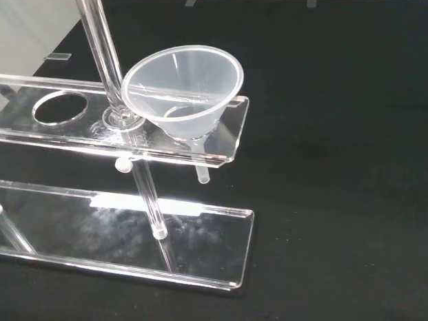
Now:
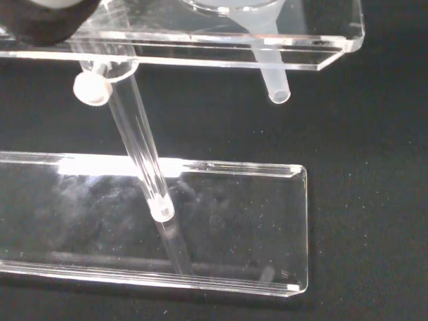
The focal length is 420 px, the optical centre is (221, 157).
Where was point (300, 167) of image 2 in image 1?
[251, 211]
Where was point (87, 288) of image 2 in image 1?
[110, 276]
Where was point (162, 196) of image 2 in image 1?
[160, 223]
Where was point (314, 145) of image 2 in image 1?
[263, 197]
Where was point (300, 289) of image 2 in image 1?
[237, 285]
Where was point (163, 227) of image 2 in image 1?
[159, 243]
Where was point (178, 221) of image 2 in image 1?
[169, 239]
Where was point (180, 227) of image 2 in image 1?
[170, 243]
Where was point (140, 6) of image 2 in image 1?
[146, 135]
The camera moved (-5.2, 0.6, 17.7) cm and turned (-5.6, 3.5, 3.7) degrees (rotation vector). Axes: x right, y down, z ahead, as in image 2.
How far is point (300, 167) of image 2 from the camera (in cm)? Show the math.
Same point in image 1: (251, 211)
Lens distortion: small
With the camera's turn undone = (251, 211) rotated by (5.6, -3.5, -3.7) degrees = (227, 168)
Parallax in x = 227 - 300 = -73 px
Pixels from centre = 227 - 221 = 6 px
Depth = (focal length · move right - pixels from centre · move ahead) / parallax = (420 · (-5.2) - 6 · 17.7) / (-73) = (-2184 - 106.2) / (-73) = -2290.2 / (-73) = 31.4 cm
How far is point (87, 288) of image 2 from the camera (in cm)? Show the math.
Same point in image 1: (110, 276)
Lens distortion: small
With the camera's turn undone = (110, 276) rotated by (5.6, -3.5, -3.7) degrees = (92, 242)
Parallax in y = 242 - 288 = -46 px
Pixels from centre = 242 - 157 = 85 px
Depth = (focal length · move down - pixels from centre · move ahead) / parallax = (420 · 0.6 - 85 · 17.7) / (-46) = (252 - 1504.5) / (-46) = -1252.5 / (-46) = 27.2 cm
